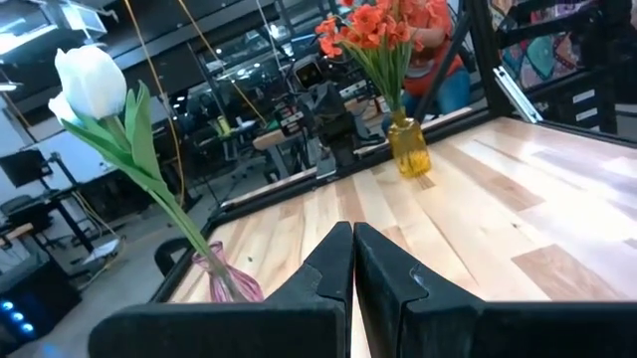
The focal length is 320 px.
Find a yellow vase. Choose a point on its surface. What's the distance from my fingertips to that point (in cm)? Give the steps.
Where the fingertips would meet: at (351, 238), depth ~ 11.0 cm
Yellow vase: at (410, 153), depth ~ 59.8 cm
Forward = object depth - fingertip depth = 59.8 - 11.0 = 48.8 cm
Right of the fingertips ~ 15.4 cm
Down from the fingertips ~ -7.2 cm
Total distance = sqrt(forward**2 + right**2 + down**2) = sqrt(48.8**2 + 15.4**2 + (-7.2)**2) = 51.7 cm
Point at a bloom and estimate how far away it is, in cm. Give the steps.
Pixel: (90, 73)
Edges: (83, 46), (101, 117)
Size in pixels = sqrt((101 - 83)**2 + (117 - 46)**2) = 73 px
Physical size ~ 4.6 cm
Depth = focal length * physical size / size in pixels = 320 * 4.6 / 73 = 20.2 cm
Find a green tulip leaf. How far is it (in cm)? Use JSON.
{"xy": [137, 120], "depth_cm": 23.9}
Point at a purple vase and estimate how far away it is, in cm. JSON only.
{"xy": [246, 284], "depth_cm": 38.7}
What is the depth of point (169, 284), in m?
0.570
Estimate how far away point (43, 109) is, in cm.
442.3
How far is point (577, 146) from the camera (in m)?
0.478
